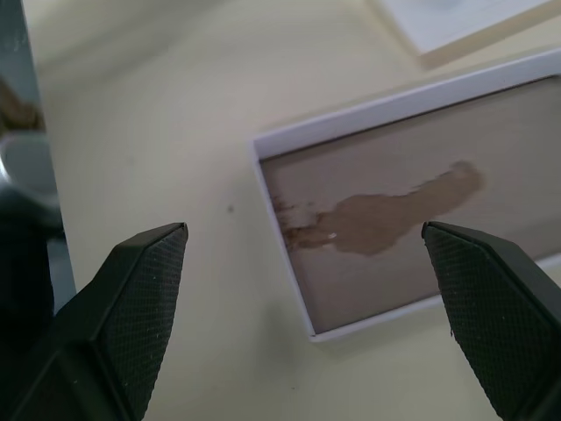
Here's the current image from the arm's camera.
how far is it the surface at (473, 100) to the surface at (500, 54)
[m] A rough figure will do. Leave out the unit.
=> 0.04
depth from camera for the surface at (144, 374)
[m] A rough figure will do. Leave out the unit.
=> 0.07
Identify whichever of the surface at (472, 246) and the surface at (500, 54) lies farther from the camera.
=> surface at (500, 54)
Check: the surface at (107, 60) nearer than 0.3 m to camera? Return a boolean.
=> True
Of the surface at (514, 383) and the surface at (473, 100), is the latter farther from the camera? Return a boolean.
=> True
Roughly how far is the surface at (514, 383) from the surface at (107, 60) in the actual scene in m? A rough figure will do. Leave out the unit.
=> 0.25
